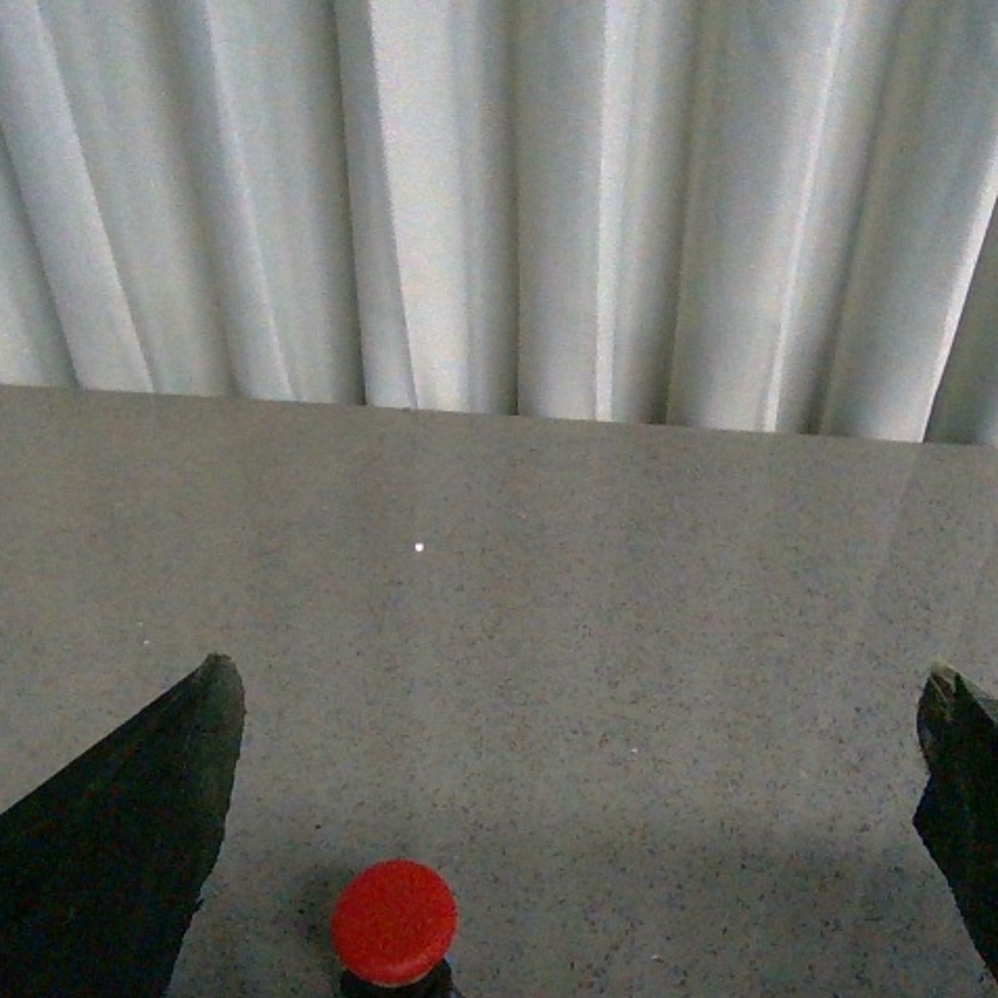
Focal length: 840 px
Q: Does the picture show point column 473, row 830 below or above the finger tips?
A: Point column 473, row 830 appears below the finger tips in the picture.
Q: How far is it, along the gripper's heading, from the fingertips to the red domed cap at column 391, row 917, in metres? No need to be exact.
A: 0.08 m along the approach axis.
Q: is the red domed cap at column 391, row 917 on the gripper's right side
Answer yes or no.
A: No
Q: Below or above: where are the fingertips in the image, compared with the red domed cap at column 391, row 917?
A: The fingertips appear above the red domed cap at column 391, row 917 in the image.
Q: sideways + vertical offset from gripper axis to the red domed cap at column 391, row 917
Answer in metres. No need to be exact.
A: It's 0.04 m to the left and 0.16 m down in the gripper's frame.
